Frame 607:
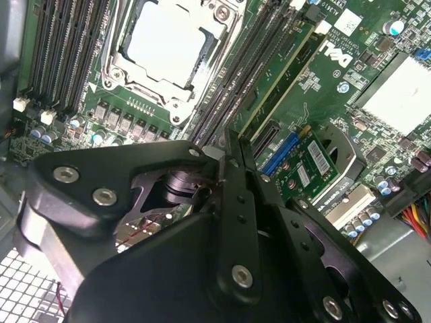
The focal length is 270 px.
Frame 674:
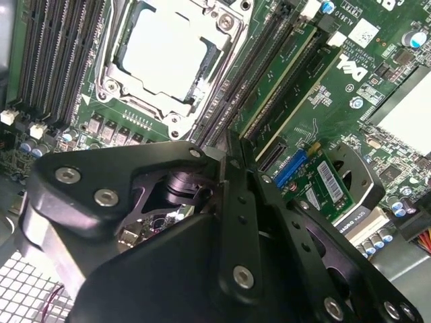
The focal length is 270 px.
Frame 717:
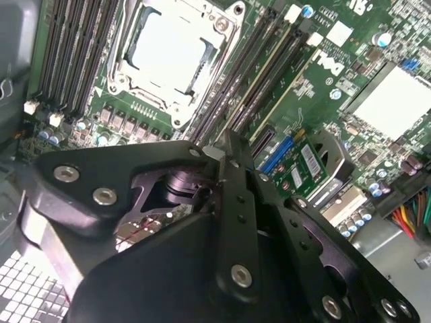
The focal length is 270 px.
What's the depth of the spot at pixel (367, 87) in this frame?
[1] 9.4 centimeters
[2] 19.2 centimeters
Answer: 2
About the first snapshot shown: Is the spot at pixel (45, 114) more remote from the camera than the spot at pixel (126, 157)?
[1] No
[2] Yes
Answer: 2
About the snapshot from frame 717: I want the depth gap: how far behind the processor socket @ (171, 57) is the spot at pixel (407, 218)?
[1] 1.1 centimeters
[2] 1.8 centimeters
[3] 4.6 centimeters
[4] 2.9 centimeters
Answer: 4
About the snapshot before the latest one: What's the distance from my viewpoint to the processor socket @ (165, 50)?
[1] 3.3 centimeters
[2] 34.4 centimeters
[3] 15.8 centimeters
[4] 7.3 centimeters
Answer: 3
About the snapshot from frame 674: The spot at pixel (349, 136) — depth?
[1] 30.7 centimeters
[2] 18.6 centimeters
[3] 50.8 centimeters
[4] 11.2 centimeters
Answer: 2
